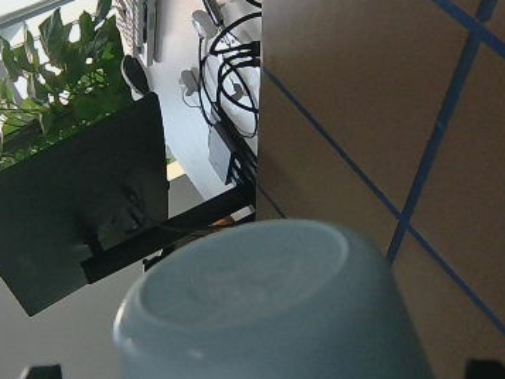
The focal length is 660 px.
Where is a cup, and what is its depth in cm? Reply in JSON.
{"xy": [279, 354], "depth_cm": 11.8}
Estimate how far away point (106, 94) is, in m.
2.898
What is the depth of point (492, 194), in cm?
47.8
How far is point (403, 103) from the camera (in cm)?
52.4
